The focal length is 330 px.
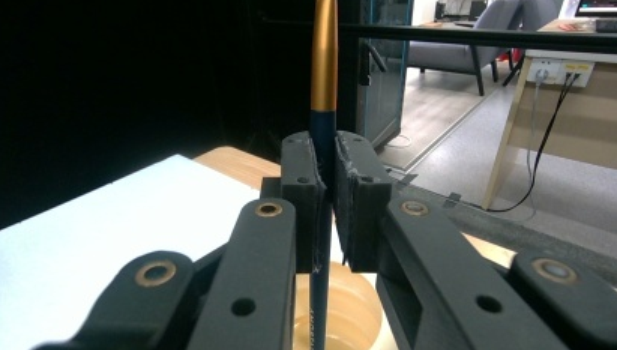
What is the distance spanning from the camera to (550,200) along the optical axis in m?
1.585

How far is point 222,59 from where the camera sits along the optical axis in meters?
1.290

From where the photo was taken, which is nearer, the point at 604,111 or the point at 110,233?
the point at 110,233

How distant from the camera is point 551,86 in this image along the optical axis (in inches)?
45.78

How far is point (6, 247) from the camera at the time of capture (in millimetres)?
395

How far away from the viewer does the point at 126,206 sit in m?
0.458

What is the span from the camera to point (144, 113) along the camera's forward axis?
1.061m

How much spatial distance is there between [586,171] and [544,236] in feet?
2.338

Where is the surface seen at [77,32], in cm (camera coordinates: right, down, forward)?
(-60.1, -37.1, 83.1)

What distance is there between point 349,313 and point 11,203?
98.7 cm

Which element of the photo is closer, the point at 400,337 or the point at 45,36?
the point at 400,337

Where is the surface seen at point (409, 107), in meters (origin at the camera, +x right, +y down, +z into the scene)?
(0.838, -0.564, 2.725)

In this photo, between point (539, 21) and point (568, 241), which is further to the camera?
point (539, 21)

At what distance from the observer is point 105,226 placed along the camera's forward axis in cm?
42.3

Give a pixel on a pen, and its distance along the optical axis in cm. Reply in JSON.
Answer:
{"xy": [325, 105], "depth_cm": 10.2}

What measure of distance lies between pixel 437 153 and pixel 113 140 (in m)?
1.738

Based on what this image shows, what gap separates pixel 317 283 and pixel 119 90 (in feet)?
3.481

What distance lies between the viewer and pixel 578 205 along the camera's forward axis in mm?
1544
